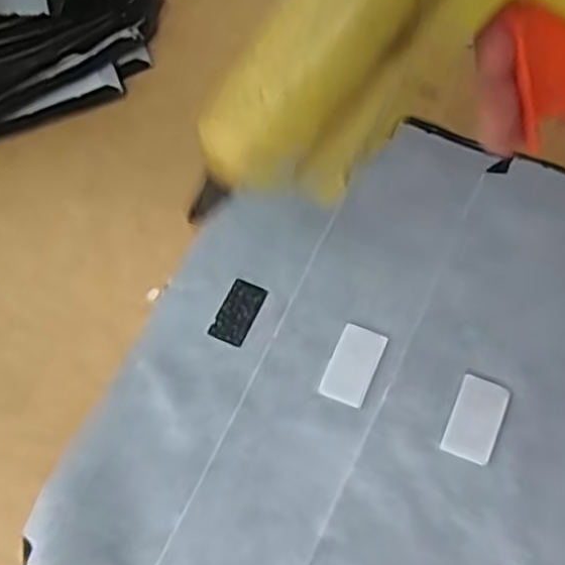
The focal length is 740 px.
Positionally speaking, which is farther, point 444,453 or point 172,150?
point 172,150

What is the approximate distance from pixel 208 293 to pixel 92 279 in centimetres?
5.6

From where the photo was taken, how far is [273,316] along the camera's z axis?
1.088 ft

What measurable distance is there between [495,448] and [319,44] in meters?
0.17

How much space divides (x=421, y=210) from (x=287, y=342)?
88 mm

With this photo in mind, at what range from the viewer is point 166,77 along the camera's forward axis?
39.3 centimetres

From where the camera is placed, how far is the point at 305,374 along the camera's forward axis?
319 mm

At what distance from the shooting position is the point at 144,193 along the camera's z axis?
36.1cm

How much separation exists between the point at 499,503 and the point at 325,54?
0.595ft

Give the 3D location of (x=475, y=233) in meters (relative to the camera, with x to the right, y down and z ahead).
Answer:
(0.088, -0.022, 0.336)

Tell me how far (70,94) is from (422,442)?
242mm

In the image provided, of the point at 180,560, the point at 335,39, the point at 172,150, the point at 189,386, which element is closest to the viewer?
the point at 335,39

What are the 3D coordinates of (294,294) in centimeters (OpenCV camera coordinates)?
(0.5, 0.5, 33.5)

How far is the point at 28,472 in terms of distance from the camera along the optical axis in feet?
1.01

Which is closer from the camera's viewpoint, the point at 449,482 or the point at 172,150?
the point at 449,482

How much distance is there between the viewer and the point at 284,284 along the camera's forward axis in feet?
1.10

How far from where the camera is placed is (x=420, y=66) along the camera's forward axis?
22.0cm

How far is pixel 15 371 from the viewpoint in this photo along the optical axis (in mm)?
333

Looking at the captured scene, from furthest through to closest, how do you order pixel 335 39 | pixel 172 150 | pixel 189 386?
pixel 172 150 > pixel 189 386 > pixel 335 39

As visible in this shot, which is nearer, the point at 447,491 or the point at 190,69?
the point at 447,491

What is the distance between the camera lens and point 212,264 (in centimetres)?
34.0

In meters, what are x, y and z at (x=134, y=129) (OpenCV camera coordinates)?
(-0.075, -0.078, 0.376)

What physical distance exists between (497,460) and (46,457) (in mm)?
180
